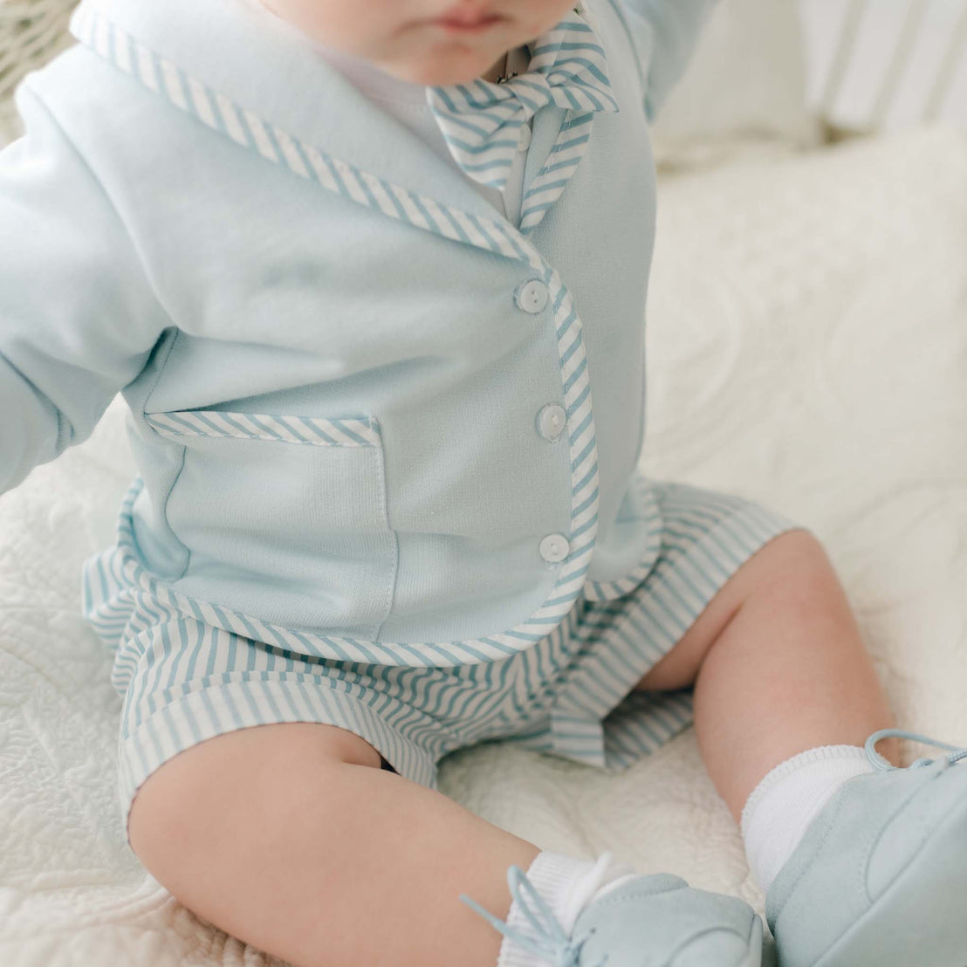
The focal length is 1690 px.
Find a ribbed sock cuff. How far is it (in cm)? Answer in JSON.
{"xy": [793, 768], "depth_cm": 57.9}
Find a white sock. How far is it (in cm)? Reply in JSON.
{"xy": [794, 804], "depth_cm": 56.8}
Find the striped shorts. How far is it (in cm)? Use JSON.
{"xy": [450, 699], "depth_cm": 61.3}
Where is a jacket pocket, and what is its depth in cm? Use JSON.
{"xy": [284, 517], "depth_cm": 56.8}
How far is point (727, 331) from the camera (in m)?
0.823
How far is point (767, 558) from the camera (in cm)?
65.1
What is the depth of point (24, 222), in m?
0.514
